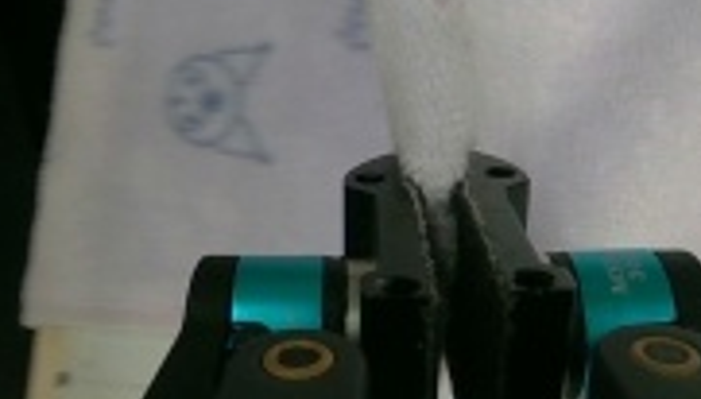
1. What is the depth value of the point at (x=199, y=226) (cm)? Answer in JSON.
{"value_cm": 18.7}
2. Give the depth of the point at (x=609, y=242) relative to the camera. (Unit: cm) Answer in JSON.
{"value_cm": 17.9}
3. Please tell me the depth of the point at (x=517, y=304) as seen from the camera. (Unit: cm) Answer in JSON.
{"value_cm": 8.1}
